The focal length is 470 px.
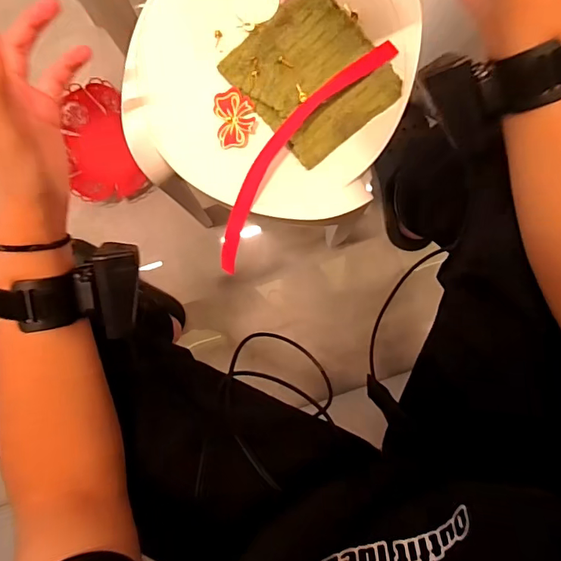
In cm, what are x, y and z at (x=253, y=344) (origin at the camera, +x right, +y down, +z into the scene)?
(-5.1, 12.1, 88.1)

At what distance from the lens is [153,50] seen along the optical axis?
1.461 ft

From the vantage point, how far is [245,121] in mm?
420

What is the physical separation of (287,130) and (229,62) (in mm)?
86

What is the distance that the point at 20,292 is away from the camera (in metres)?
0.31

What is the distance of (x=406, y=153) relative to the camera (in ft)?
2.48

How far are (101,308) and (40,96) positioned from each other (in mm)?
152

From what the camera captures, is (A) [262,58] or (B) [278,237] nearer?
(A) [262,58]

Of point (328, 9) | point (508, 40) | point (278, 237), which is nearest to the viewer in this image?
point (508, 40)

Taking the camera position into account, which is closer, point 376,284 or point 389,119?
point 389,119

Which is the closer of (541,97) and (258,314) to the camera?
(541,97)

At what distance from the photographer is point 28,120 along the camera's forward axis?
1.016 ft

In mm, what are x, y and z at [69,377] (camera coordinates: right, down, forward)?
(-150, 69, 331)

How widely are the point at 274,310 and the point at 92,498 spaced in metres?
0.59

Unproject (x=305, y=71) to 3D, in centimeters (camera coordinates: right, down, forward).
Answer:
(2.2, -18.9, 42.3)

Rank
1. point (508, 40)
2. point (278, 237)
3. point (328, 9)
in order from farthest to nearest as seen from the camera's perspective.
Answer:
point (278, 237) → point (328, 9) → point (508, 40)

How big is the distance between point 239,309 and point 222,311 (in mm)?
32

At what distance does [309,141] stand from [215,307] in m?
0.52

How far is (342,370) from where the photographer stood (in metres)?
0.94

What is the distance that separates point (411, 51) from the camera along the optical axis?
16.39 inches

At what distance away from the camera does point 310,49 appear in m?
0.42

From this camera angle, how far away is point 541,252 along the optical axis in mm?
349

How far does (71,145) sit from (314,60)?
587 millimetres
